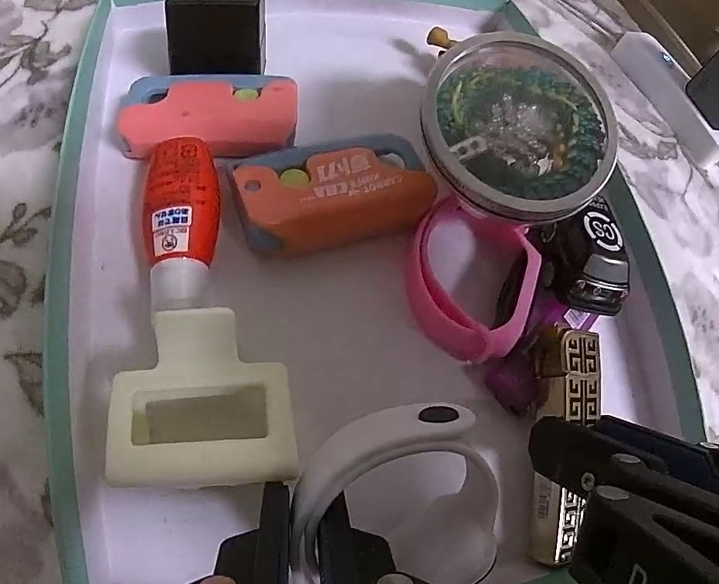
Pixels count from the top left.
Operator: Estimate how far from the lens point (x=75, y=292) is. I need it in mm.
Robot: Around 136 millimetres
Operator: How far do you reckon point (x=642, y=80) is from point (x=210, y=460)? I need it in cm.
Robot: Around 38.9 centimetres
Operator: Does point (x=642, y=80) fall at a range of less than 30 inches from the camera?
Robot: Yes
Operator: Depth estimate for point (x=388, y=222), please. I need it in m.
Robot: Around 0.169 metres
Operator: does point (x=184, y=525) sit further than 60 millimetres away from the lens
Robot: Yes
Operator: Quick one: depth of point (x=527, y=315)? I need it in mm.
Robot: Around 169 millimetres
